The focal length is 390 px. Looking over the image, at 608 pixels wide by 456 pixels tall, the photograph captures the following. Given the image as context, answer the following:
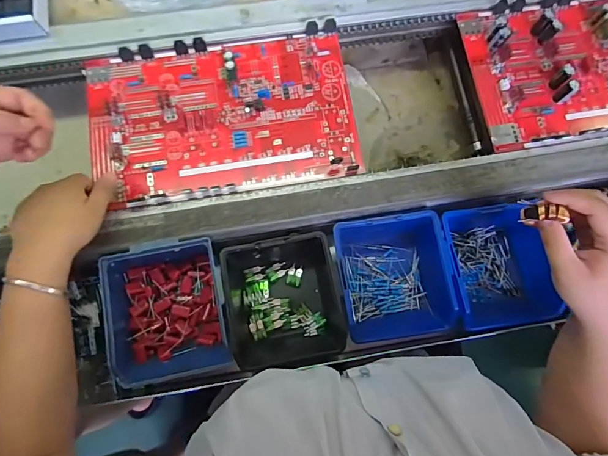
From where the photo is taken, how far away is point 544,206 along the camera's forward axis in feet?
1.06

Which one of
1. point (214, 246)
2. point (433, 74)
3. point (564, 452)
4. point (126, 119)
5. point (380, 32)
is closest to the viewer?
point (564, 452)

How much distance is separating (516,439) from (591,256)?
156mm

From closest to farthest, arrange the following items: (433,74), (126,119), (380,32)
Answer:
1. (126,119)
2. (380,32)
3. (433,74)

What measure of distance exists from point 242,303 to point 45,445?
0.22m

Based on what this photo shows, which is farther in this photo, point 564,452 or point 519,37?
point 519,37

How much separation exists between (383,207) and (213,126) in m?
0.23

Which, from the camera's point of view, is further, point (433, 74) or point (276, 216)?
point (433, 74)

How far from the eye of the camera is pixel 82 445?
911 millimetres

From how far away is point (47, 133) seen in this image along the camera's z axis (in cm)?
34.7

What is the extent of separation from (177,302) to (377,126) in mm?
385

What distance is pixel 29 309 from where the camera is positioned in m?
0.34

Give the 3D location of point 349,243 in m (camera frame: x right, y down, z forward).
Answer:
(0.058, 0.020, 0.495)

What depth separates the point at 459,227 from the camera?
494 millimetres

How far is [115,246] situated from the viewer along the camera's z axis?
42.7 centimetres

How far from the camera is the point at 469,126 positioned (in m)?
0.58

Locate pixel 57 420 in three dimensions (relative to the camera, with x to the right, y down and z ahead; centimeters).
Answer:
(-21.8, 17.1, 34.8)

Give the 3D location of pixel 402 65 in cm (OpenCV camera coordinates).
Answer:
(15.9, -26.2, 63.3)

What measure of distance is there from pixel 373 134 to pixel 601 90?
296 millimetres

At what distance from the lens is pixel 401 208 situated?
45.0 cm

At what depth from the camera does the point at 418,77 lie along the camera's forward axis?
627mm

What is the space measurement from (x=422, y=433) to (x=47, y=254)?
35.1cm
